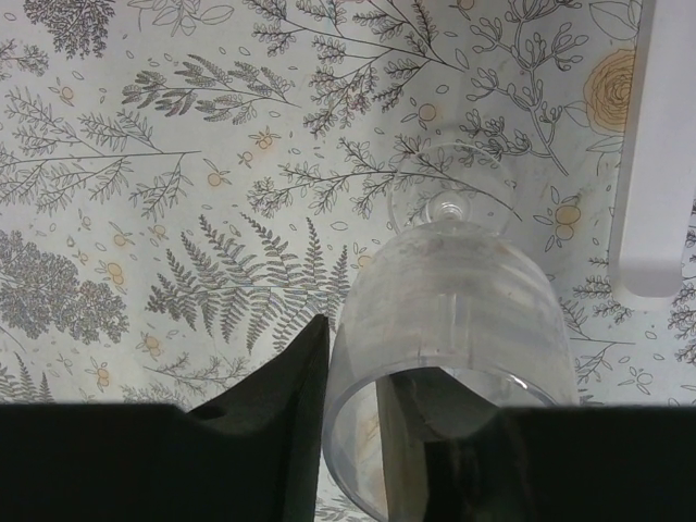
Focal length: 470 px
Along the camera's viewing axis, the spot at pixel (x=446, y=376) is 94 mm out.
The estimated depth of the spot at pixel (x=681, y=174) from the camera is 218 mm.
The camera depth at the spot at pixel (x=72, y=161) is 311 mm.
